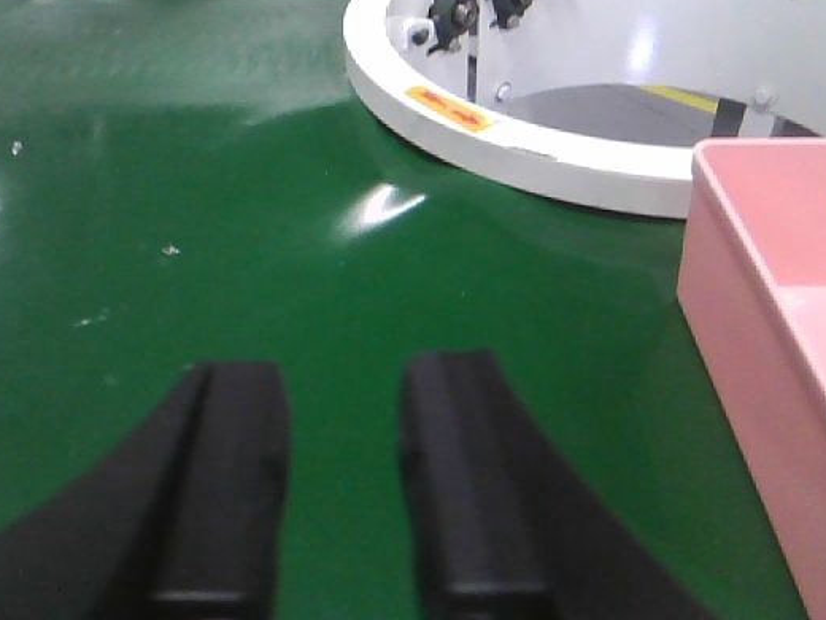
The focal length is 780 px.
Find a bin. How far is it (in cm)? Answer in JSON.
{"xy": [791, 333], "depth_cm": 31.2}
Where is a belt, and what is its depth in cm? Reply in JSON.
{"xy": [138, 142], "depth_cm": 65.9}
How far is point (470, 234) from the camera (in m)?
0.536
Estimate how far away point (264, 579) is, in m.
0.081
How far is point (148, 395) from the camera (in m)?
0.435
